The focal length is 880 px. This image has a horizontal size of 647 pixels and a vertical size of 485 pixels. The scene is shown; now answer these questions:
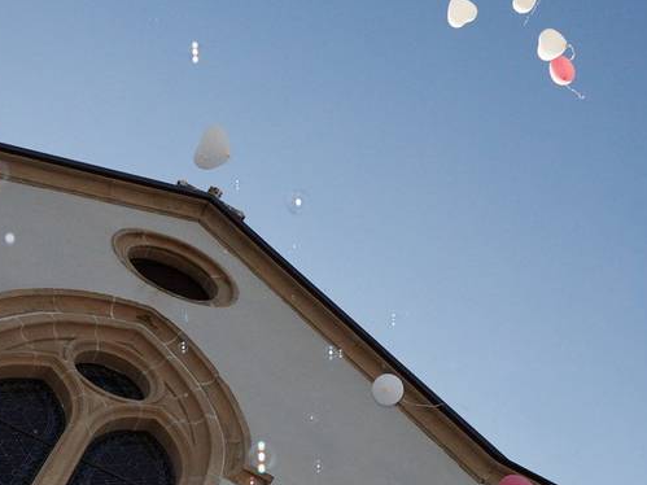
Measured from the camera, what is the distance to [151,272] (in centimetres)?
864

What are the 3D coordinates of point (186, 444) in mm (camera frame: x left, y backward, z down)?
(1001, -6592, 1472)

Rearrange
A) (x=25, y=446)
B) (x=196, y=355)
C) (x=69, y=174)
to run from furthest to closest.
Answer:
(x=69, y=174), (x=196, y=355), (x=25, y=446)

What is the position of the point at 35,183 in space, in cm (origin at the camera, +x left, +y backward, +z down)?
(263, -822, -54)

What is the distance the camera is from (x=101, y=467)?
244 inches

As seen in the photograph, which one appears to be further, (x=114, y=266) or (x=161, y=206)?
(x=161, y=206)

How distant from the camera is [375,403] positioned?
8.46 meters

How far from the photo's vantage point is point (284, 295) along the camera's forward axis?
30.3ft

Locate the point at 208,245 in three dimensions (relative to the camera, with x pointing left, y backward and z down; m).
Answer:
(1.20, -9.27, 0.03)

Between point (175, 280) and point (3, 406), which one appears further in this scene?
point (175, 280)

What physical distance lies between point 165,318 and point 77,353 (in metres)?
0.89

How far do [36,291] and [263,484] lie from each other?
2219 mm

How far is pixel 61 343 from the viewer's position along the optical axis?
21.9ft

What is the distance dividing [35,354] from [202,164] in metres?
2.27

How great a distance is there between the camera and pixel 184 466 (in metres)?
6.48

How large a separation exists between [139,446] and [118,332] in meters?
0.96

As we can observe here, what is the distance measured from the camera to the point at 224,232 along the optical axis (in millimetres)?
9566

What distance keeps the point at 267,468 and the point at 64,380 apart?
5.28 feet

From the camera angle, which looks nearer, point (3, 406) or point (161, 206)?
point (3, 406)

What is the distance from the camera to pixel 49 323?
22.0 ft

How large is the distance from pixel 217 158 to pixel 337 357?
239 centimetres

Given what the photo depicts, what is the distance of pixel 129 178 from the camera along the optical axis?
9032mm

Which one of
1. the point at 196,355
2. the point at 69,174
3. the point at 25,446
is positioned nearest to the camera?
the point at 25,446
